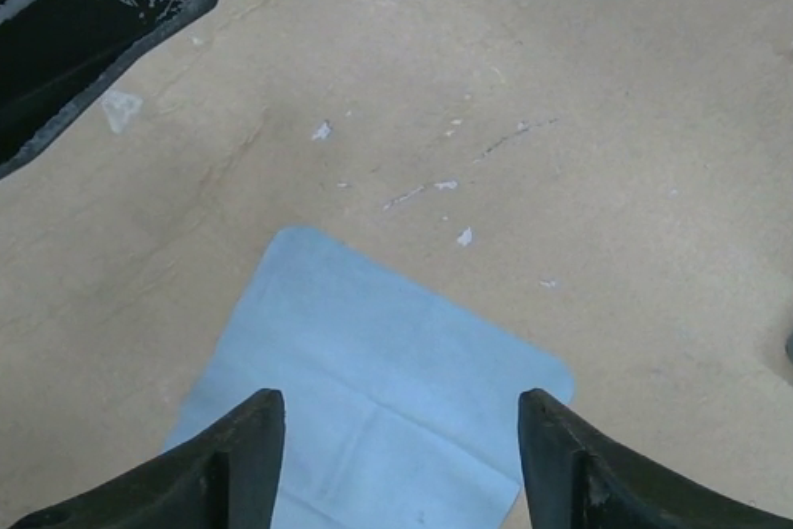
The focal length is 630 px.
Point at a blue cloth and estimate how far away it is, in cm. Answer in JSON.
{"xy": [365, 440], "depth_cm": 25.4}
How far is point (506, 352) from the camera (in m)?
0.25
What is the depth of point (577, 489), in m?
0.10
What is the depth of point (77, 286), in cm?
26.1
